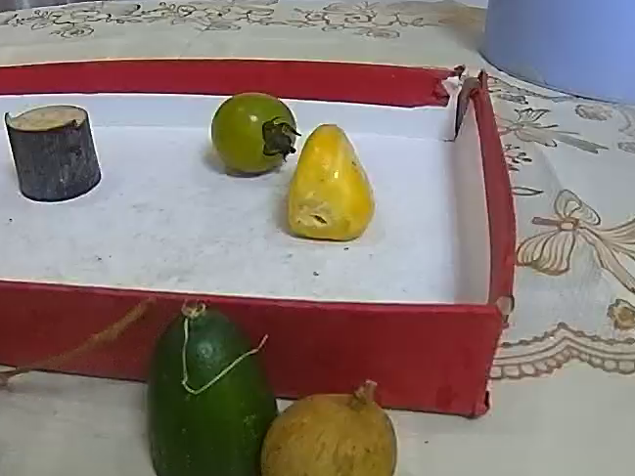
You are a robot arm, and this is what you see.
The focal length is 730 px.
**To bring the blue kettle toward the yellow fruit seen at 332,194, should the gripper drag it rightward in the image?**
no

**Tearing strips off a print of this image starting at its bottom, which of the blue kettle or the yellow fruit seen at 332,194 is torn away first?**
the yellow fruit

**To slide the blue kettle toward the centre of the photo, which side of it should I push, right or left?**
right

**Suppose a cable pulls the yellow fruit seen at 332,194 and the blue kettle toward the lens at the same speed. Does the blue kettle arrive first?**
no

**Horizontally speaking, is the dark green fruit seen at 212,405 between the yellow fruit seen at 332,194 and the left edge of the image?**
yes

